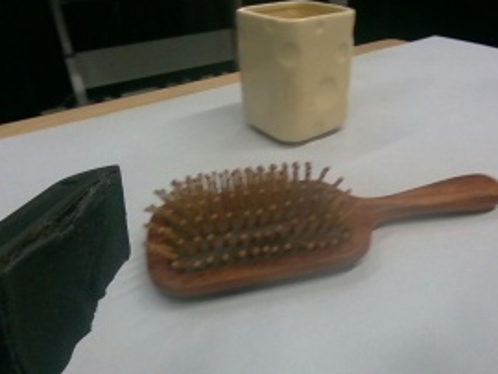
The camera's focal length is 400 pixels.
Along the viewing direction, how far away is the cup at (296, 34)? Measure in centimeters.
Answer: I'd say 31.4 cm.
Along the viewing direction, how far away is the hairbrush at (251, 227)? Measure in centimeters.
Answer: I'd say 22.7 cm.
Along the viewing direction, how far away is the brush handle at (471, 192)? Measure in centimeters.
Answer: I'd say 27.0 cm.
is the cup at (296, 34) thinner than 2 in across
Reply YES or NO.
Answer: NO
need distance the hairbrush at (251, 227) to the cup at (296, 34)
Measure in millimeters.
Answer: ~166 mm
